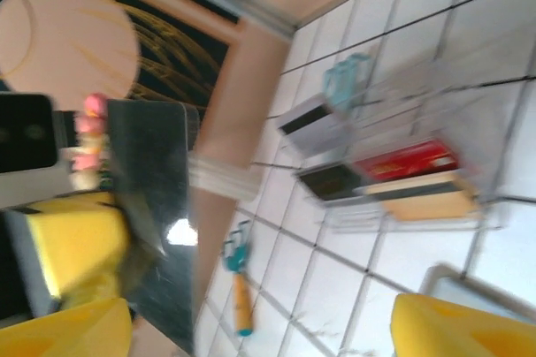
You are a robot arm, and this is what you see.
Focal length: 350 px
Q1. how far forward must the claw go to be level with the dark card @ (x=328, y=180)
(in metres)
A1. 0.272 metres

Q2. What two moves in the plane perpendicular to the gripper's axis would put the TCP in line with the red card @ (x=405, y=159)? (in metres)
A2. right: 0.122 metres and down: 0.035 metres

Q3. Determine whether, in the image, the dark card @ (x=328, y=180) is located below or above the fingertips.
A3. above

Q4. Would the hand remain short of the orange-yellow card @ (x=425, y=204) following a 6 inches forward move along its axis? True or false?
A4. true

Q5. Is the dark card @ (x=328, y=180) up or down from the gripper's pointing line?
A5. down

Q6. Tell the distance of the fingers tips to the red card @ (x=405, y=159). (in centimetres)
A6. 23.3 centimetres

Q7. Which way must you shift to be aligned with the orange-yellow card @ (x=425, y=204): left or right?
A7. right

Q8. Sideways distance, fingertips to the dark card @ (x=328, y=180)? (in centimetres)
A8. right: 7.9 centimetres

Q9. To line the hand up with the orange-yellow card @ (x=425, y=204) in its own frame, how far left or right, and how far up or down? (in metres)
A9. right: 0.146 metres and down: 0.075 metres

